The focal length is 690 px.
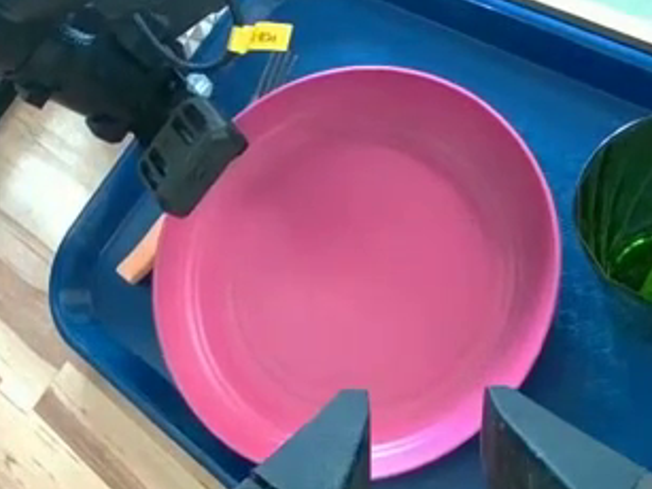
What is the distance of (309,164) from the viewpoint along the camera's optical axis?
1.535ft

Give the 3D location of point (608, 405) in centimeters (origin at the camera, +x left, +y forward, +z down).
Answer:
(-15.7, 36.9, 8.9)

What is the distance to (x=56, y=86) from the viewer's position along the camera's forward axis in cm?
35.8

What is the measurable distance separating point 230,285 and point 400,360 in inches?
4.83

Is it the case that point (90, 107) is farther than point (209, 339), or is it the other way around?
point (209, 339)

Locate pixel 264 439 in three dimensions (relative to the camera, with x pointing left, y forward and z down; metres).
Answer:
(0.035, 0.398, 0.114)

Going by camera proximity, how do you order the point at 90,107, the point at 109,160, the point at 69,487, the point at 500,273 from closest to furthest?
the point at 90,107, the point at 500,273, the point at 69,487, the point at 109,160

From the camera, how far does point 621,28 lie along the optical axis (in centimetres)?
43.1

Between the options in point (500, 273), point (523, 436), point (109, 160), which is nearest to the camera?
point (523, 436)

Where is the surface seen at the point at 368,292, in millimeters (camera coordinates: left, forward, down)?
(-28, 435, 31)

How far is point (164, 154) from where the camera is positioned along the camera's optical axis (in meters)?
0.362

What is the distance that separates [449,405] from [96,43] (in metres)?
0.268

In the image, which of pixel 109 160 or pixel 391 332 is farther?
pixel 109 160

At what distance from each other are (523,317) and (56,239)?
14.77 inches

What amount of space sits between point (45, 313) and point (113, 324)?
6.9cm

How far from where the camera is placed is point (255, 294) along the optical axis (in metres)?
0.454

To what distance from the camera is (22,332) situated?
0.544m

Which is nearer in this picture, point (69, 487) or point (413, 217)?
point (413, 217)

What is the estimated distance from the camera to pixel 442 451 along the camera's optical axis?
0.373m

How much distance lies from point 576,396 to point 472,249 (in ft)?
0.347

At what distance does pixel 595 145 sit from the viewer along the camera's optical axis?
0.423m

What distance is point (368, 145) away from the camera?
45.9 centimetres

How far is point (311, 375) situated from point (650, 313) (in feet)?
0.668
